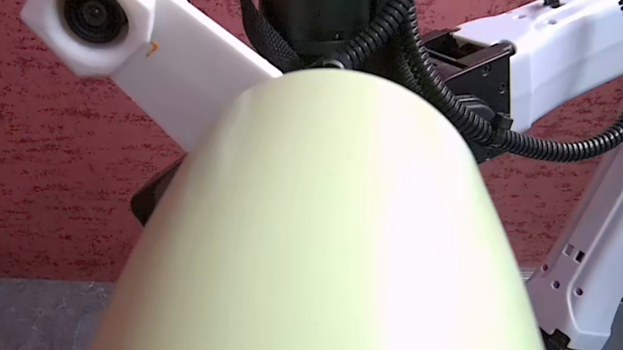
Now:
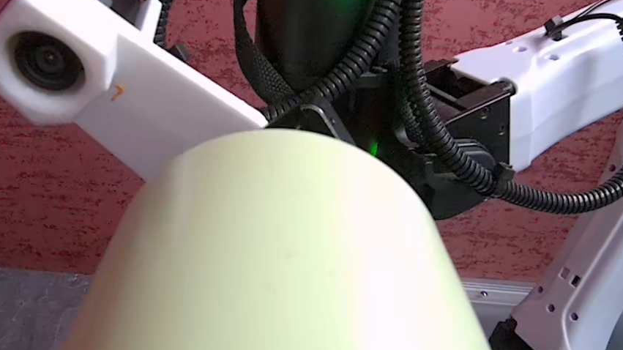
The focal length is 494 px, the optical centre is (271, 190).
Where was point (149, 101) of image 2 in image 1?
moved
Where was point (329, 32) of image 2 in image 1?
moved
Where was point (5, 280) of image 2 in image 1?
[24, 291]
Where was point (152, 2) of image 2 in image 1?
moved
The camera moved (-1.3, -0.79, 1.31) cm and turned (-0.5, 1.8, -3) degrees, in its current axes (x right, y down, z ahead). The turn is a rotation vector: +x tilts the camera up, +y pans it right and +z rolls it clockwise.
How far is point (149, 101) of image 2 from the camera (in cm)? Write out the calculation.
Same point in image 1: it moved, so can't triangulate
Estimated depth ≈ 16.1 cm
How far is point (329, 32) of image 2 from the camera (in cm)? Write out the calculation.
Same point in image 1: it moved, so can't triangulate
Estimated depth ≈ 21.0 cm
